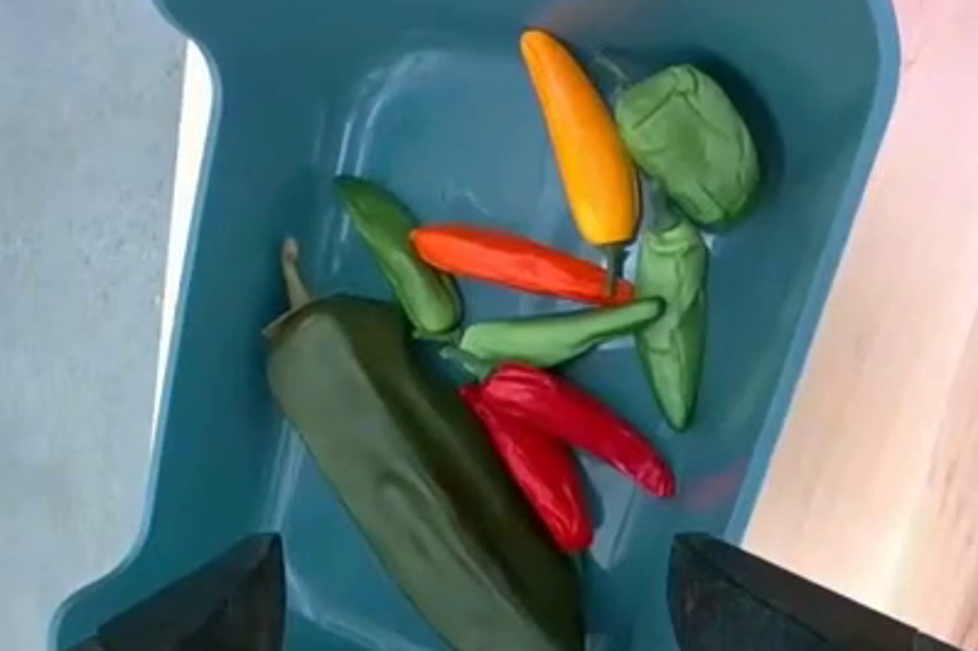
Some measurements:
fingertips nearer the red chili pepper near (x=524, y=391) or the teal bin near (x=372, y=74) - the red chili pepper
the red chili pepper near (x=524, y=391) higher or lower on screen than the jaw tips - higher
